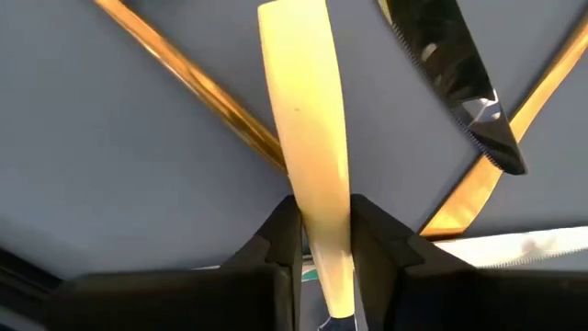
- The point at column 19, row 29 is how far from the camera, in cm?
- roughly 10.2 cm
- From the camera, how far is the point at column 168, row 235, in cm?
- roughly 12.7 cm
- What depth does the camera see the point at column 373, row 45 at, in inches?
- roughly 4.2 in
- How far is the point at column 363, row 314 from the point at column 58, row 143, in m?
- roughly 0.148 m
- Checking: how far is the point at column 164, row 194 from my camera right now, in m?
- roughly 0.121 m
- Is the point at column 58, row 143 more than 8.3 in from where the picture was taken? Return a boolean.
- false
